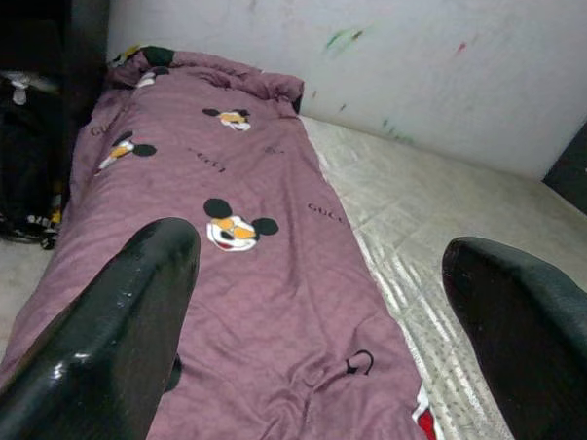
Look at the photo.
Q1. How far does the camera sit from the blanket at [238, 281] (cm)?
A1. Depth: 58.9 cm.

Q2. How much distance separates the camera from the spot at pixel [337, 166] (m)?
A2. About 1.144 m from the camera.

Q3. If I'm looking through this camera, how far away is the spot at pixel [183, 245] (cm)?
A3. Roughly 9.1 cm from the viewpoint.

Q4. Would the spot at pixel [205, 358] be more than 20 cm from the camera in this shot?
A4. yep

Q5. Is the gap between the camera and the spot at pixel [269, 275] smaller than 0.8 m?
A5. yep

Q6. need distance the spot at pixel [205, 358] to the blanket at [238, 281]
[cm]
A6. About 14.3 cm apart.

